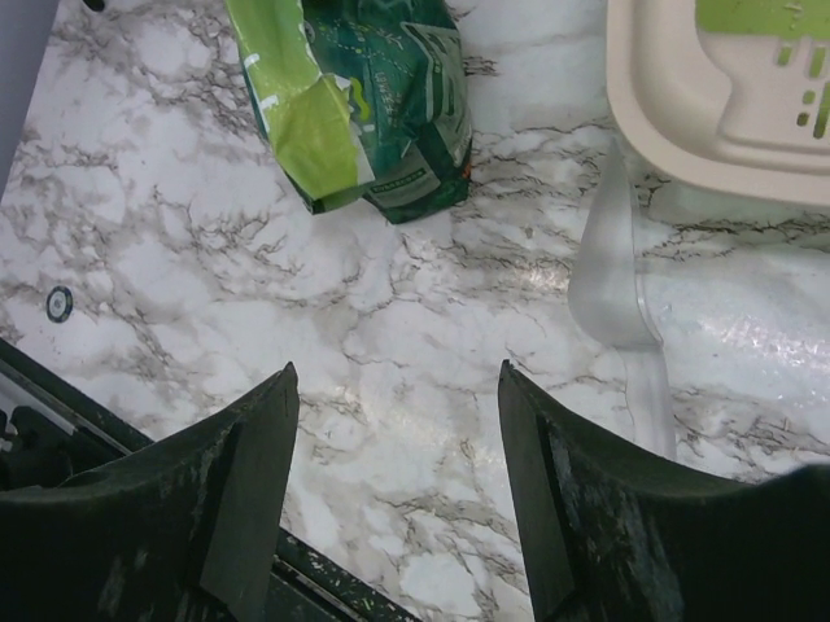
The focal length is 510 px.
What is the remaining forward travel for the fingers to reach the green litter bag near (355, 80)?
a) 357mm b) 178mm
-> b
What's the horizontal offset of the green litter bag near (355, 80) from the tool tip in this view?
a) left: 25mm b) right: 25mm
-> a
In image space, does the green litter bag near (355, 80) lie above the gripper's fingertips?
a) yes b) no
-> a
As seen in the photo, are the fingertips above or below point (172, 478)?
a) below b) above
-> b
